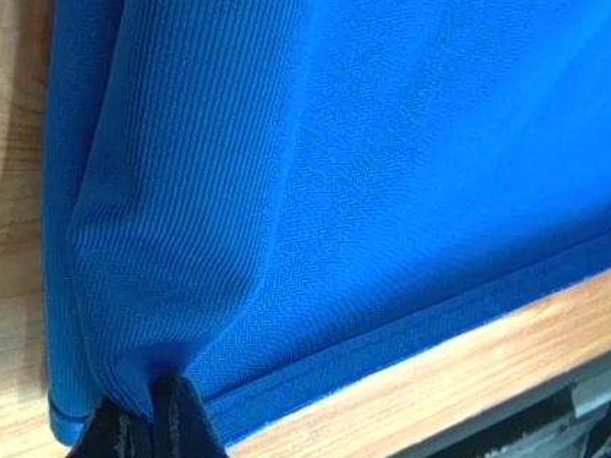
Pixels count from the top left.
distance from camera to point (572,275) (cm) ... 25.4
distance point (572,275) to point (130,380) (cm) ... 15.3
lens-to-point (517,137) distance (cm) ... 19.7
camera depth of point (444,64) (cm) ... 16.2
